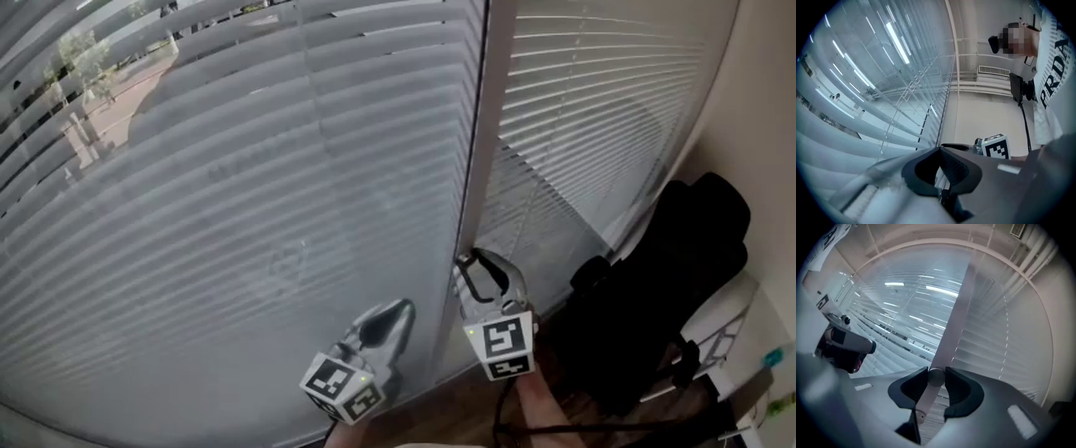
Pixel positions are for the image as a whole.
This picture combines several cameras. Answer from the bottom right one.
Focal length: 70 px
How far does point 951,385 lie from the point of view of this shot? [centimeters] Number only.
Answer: 7.9
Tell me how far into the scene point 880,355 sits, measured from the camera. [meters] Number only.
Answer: 0.144
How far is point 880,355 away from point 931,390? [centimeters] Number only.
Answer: 15.7
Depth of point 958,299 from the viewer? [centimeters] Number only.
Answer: 13.6
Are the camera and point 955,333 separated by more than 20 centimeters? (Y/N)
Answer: N.
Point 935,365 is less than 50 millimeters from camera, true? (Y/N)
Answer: N.
